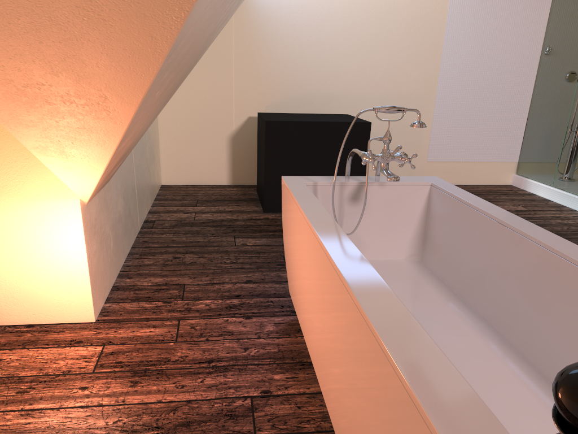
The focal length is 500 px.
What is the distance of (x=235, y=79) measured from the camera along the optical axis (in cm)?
490

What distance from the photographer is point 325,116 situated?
456 centimetres

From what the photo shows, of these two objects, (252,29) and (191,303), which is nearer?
(191,303)

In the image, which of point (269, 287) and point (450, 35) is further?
point (450, 35)

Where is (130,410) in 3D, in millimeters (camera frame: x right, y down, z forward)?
(-561, 614, 1772)

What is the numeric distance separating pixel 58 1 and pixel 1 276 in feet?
5.53

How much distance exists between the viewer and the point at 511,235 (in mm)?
1746

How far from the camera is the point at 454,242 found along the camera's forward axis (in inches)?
85.3

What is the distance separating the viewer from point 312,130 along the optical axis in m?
4.05

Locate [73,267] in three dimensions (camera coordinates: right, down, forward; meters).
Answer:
(-0.96, 0.13, 2.23)

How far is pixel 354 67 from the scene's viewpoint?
16.5ft

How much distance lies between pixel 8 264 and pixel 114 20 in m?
1.63

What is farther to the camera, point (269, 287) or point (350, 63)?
point (350, 63)

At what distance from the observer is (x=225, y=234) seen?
12.0ft

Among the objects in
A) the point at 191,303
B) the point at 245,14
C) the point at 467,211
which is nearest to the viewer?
the point at 467,211

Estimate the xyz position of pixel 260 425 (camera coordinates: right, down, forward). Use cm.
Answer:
(-10, 65, 172)

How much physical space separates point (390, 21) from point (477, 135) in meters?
1.55

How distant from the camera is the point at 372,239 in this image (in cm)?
242

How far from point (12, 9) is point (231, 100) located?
4178 mm

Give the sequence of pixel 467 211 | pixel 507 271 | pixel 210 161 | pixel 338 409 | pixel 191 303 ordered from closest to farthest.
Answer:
pixel 338 409 < pixel 507 271 < pixel 467 211 < pixel 191 303 < pixel 210 161

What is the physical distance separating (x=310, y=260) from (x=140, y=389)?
0.82 m

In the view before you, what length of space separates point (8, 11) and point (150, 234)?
9.10 ft

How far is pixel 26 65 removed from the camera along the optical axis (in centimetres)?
108
